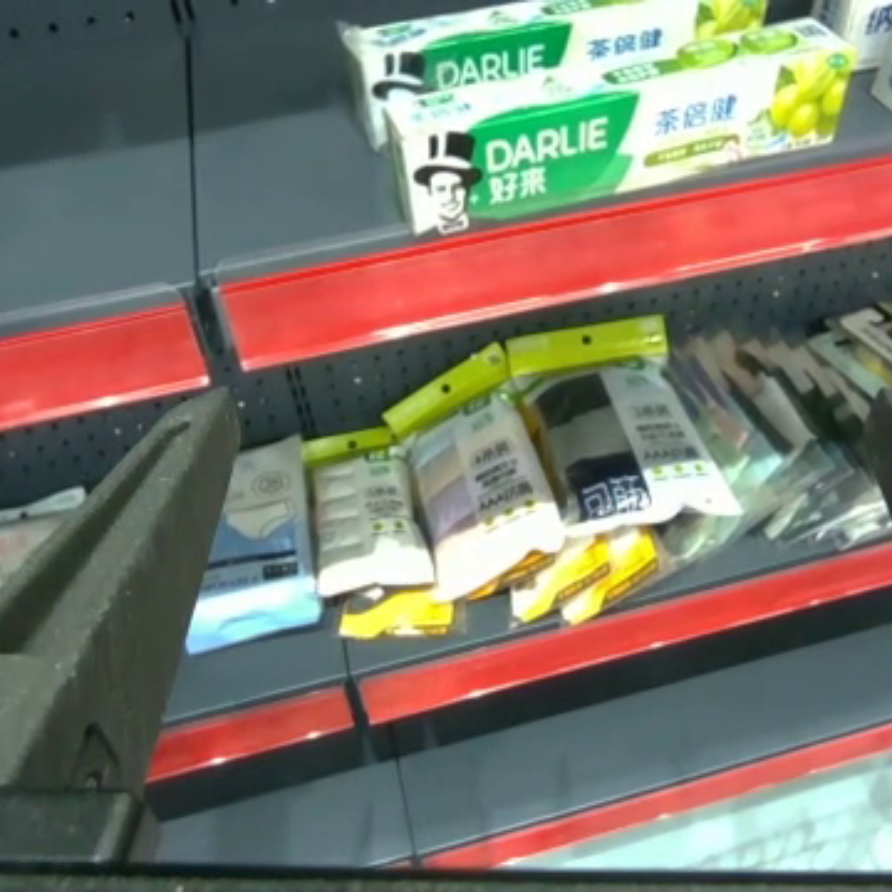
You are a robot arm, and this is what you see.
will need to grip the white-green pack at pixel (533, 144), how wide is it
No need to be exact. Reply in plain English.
2 inches or so.
